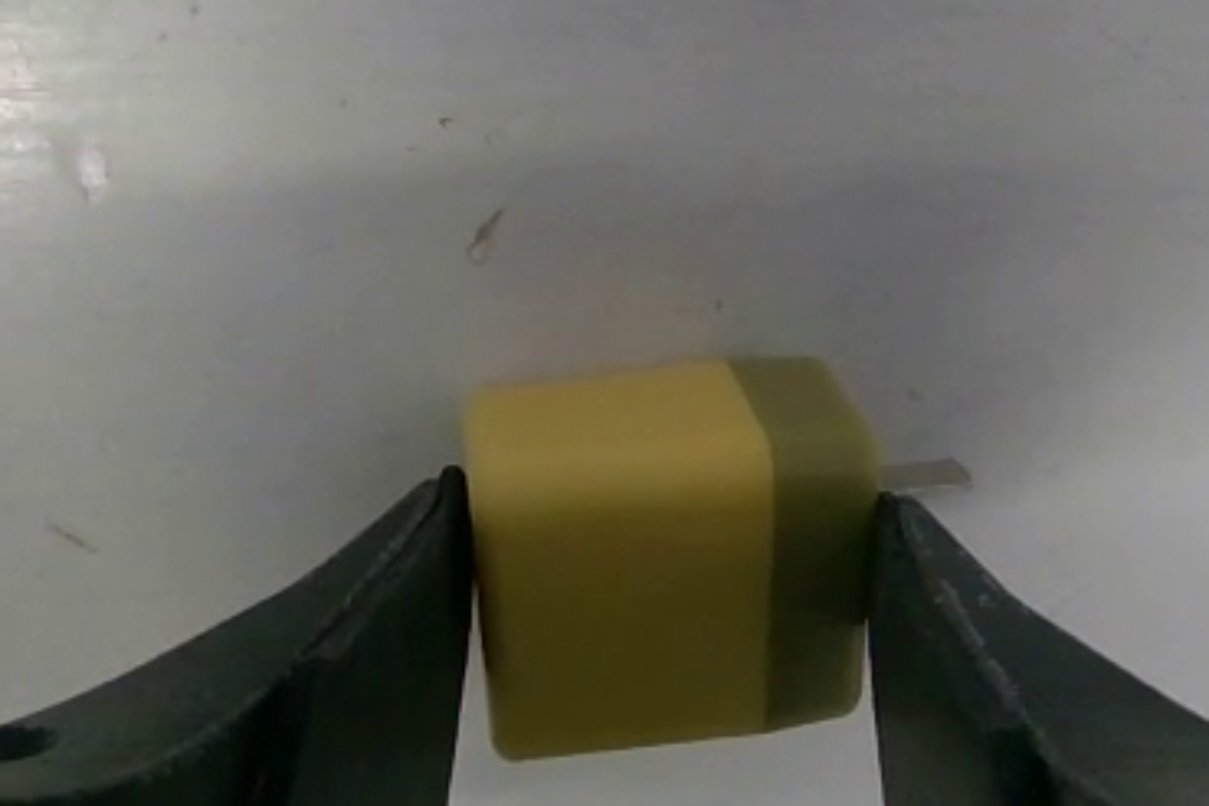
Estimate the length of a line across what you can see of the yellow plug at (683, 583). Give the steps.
Real span ≈ 4.4 cm
Endpoints: (661, 367), (700, 742)
Apparent span = √((700 - 661)² + (742 - 367)²) = 377 px
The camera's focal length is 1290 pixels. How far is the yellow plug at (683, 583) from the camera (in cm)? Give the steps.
Distance from the camera = focal length × real span / apparent span = 1290 × 4.4 / 377 = 15.1 cm
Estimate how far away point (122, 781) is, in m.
0.06
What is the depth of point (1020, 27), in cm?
15.1
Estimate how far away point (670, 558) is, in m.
0.14
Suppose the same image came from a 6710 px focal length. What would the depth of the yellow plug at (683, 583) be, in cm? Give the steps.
Distance from the camera = focal length × real span / apparent span = 6710 × 4.4 / 377 = 78.3 cm
